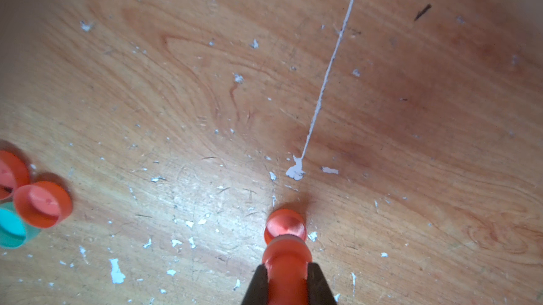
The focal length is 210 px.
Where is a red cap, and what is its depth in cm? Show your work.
Location: (284, 225)
Opposite edges: (266, 226), (305, 224)
Size in the image = √((305 - 266)² + (226 - 224)²) = 39 px
Physical size ≈ 2.5 cm
Depth = focal length · physical size / size in the image = 210 · 2.5 / 39 = 13.5 cm
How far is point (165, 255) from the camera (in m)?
0.142
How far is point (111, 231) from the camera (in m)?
0.137
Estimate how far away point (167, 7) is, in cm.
10.5
